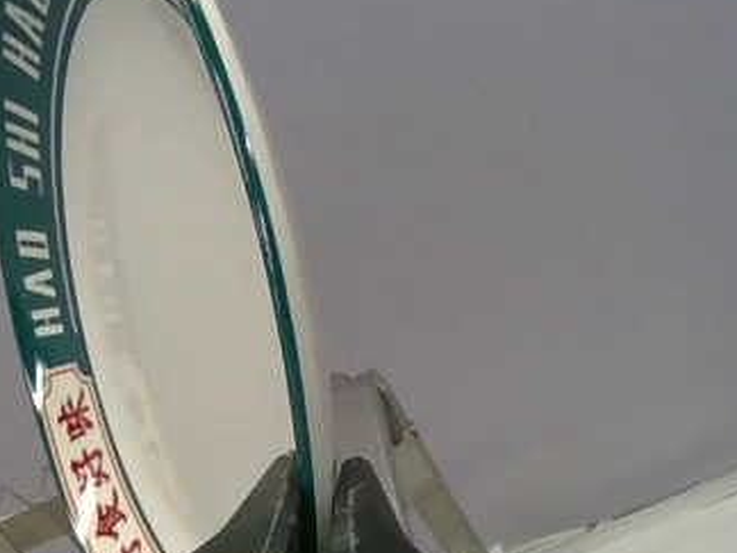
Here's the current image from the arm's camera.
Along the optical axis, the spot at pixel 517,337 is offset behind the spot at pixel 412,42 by 0.125 m.
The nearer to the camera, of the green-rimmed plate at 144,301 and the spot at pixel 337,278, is the green-rimmed plate at 144,301.
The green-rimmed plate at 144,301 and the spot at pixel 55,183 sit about 0.045 m from each other.
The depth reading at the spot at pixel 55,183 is 0.263 m.
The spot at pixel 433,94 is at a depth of 0.551 m.
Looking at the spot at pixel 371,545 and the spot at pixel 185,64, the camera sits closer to the spot at pixel 371,545.
